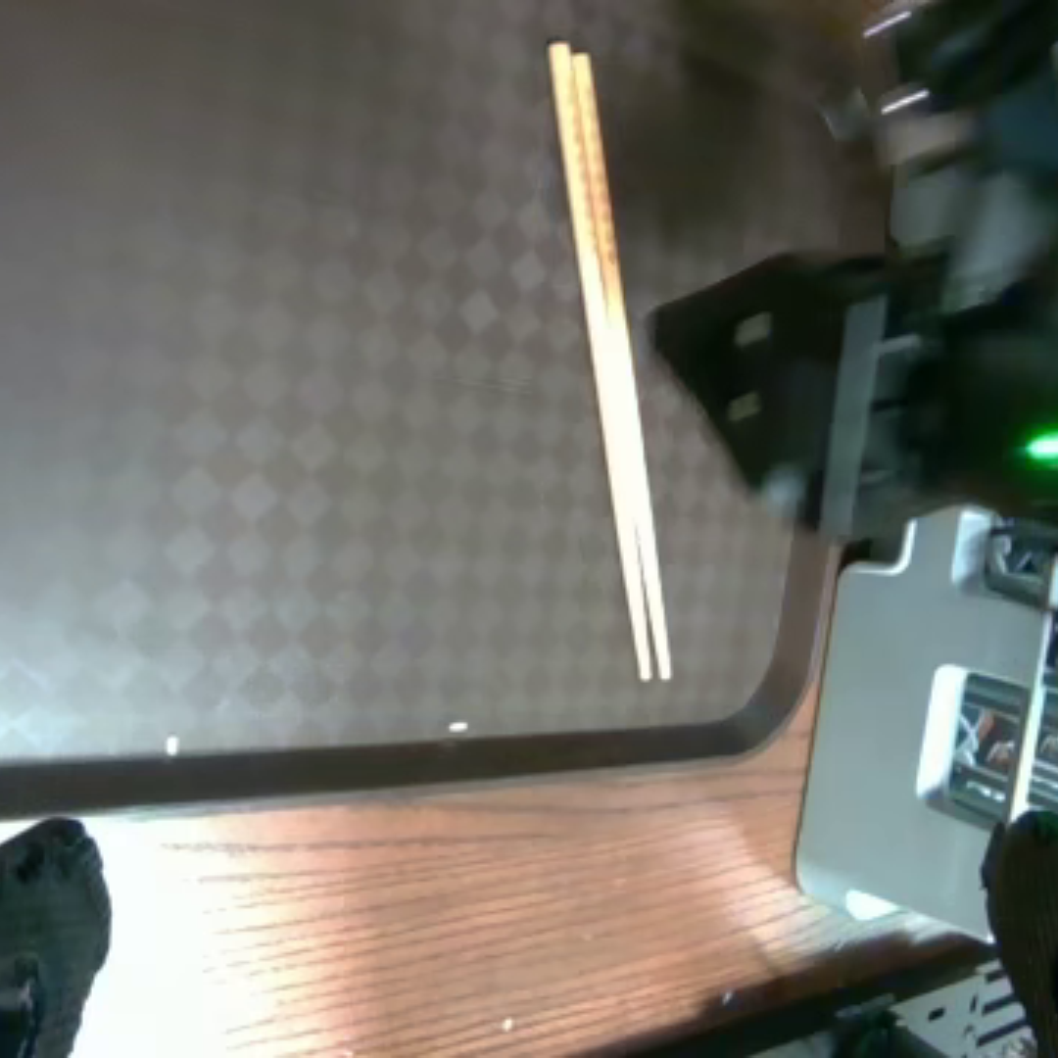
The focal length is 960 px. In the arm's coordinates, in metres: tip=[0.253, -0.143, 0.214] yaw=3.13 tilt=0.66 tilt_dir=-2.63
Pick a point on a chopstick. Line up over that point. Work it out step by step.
Chopstick: pixel (574, 92)
Spot straight below the gripper: (106, 552)
Gap right in the image ≈ 0.160 m
Gap up in the image ≈ 0.154 m
Image right, in the arm's axes = (cos(yaw), sin(yaw)) = (cos(3.13), sin(3.13)) = (-1.000, 0.012)
Image up, in the arm's axes = (-sin(yaw), cos(yaw)) = (-0.012, -1.000)
Move = gap right · image right + gap up · image up = 0.160 · (-1.000, 0.012) + 0.154 · (-0.012, -1.000) = (-0.162, -0.152) m
Target = tip + move = (0.253, -0.143) + (-0.162, -0.152) = (0.091, -0.295) m
Length of the move = √((-0.162)² + (-0.152)²) = 0.222 m
Lined up before moving (within 0.02 m)? 0.222 ≥ 0.02, so no
